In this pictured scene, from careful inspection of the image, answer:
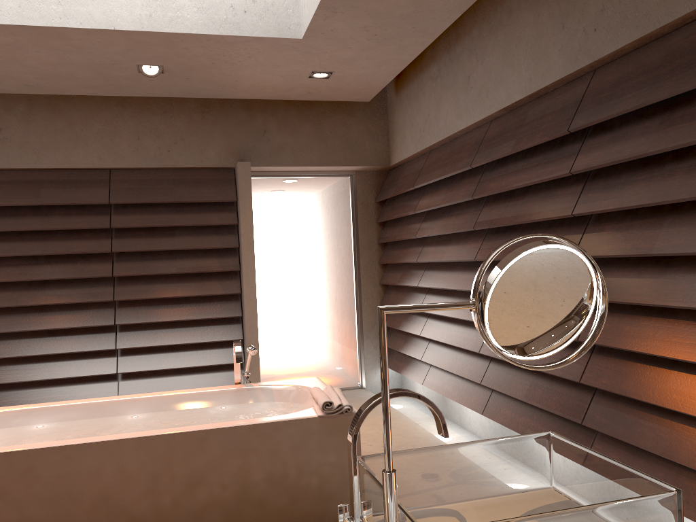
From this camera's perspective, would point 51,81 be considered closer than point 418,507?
No

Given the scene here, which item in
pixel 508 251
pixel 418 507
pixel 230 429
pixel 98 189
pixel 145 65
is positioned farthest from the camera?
pixel 98 189

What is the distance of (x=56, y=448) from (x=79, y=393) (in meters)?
2.47

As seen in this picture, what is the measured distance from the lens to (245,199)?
15.7ft

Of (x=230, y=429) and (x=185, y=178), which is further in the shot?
(x=185, y=178)

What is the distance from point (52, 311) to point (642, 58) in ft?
14.0

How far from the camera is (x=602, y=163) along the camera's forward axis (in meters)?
2.51

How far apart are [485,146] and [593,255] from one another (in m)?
1.22

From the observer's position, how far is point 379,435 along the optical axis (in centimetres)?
403

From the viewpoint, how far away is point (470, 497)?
1162 millimetres

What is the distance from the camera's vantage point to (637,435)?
7.89 ft

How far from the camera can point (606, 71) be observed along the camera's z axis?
2.66m

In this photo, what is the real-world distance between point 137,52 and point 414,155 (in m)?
2.23

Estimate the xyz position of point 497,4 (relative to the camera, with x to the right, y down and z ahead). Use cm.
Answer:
(85, -146, 343)

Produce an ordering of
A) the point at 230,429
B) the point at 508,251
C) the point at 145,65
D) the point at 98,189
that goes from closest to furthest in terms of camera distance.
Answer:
the point at 230,429 → the point at 508,251 → the point at 145,65 → the point at 98,189

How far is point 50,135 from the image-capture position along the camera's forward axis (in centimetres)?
466

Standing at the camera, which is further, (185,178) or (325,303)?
(325,303)

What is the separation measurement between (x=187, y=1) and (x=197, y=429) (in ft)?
7.73

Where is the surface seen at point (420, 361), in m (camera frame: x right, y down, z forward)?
(0.58, 0.81, 4.86)

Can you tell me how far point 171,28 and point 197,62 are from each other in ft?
1.66

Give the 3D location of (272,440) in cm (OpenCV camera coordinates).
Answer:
(-32, 77, 258)

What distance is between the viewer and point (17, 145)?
4.60m

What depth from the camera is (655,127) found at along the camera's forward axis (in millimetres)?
2289
